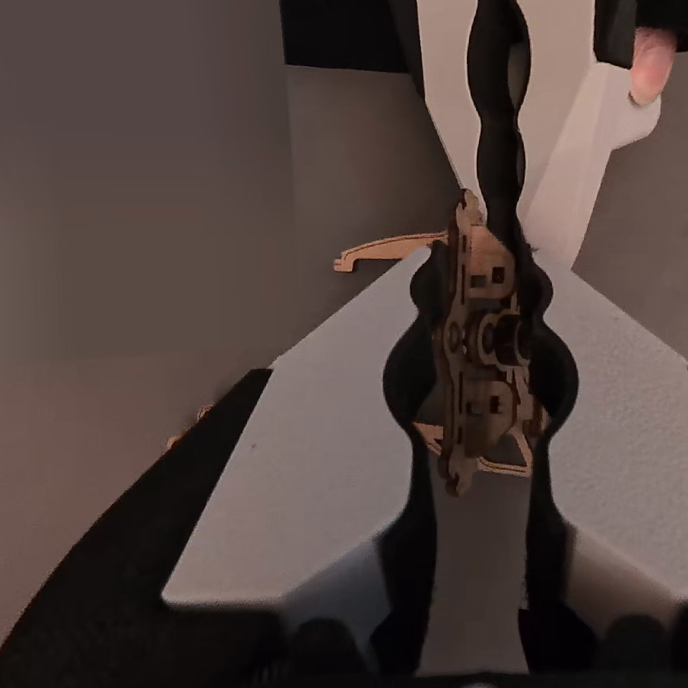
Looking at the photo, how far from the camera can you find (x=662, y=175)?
0.203 metres

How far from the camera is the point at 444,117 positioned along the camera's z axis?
0.168 m

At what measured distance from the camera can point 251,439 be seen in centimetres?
8.9

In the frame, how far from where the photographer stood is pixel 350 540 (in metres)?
0.072

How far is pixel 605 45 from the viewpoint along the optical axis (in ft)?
0.405
